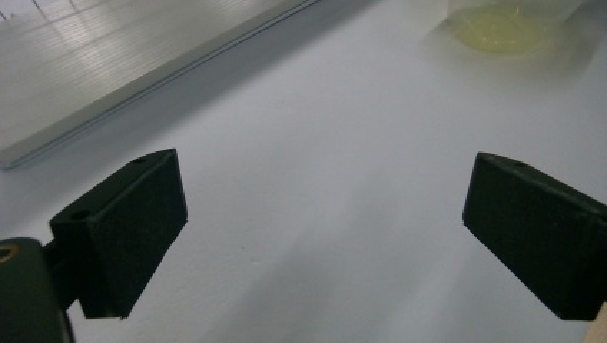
Question: Figure out whether the spot at pixel 116,273 or the bowl @ 501,25 is nearer the camera.
Answer: the spot at pixel 116,273

Question: how far is the bowl @ 501,25 from the spot at pixel 556,112 in real life
No need to be exact.
Answer: 103 millimeters

Question: Is the spot at pixel 92,183 in front of the spot at pixel 354,67, as seen from the camera?
Answer: yes

Question: Which of the spot at pixel 115,23 and the spot at pixel 556,112 is the camera farther from?
Answer: the spot at pixel 115,23

Question: Is distance camera to the spot at pixel 89,246 smaller than 30 millimeters?
Answer: no

Question: Compute the norm of the vector from the spot at pixel 331,212 to the spot at pixel 116,273. No need to be exact.
Answer: 111 millimeters

